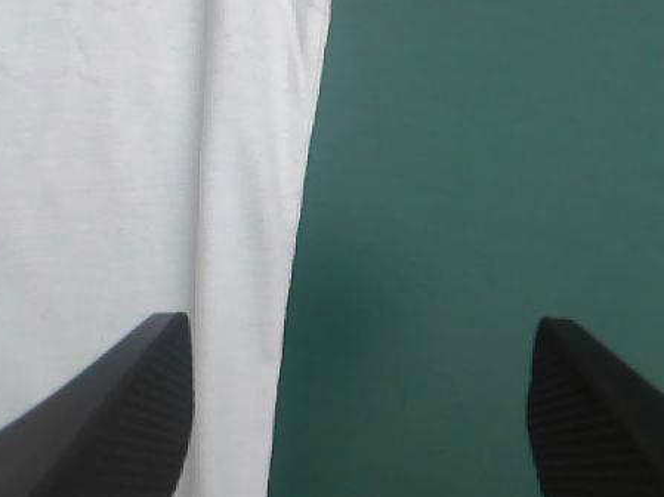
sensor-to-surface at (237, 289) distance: 0.29 metres
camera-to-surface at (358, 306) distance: 0.30 metres
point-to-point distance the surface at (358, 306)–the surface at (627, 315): 0.11 metres
